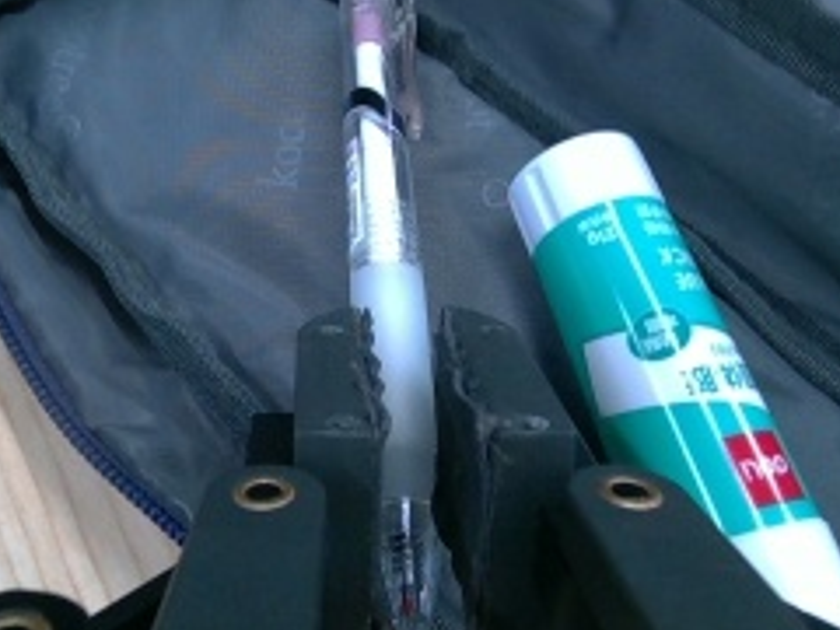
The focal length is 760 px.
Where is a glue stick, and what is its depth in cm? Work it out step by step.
Pixel: (666, 383)
Endpoints: (604, 440), (748, 368)
Size in pixels = sqrt((748 - 604)^2 + (440 - 368)^2) = 161 px
True size ≈ 2.4 cm
Depth = focal length * true size / size in pixels = 760 * 2.4 / 161 = 11.3 cm
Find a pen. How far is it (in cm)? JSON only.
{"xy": [383, 117], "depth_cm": 14.0}
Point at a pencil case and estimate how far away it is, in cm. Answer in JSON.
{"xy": [106, 43], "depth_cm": 16.3}
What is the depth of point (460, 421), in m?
0.085
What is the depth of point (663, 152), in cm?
14.9
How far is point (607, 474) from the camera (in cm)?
7.5
